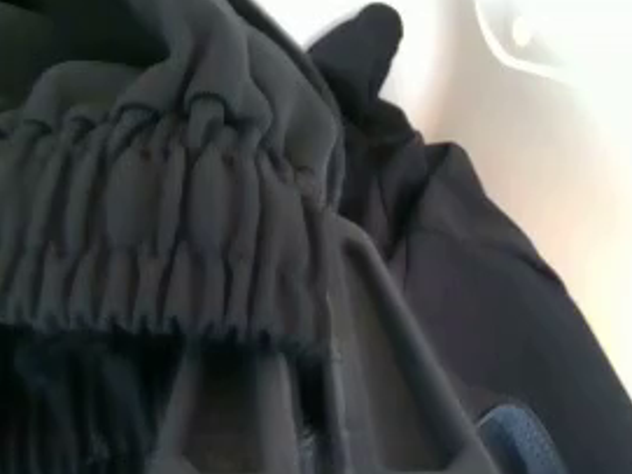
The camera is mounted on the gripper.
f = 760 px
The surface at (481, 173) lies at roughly 48 centimetres from the camera.
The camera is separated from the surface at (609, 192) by 41 centimetres.
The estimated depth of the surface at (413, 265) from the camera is 35 centimetres.
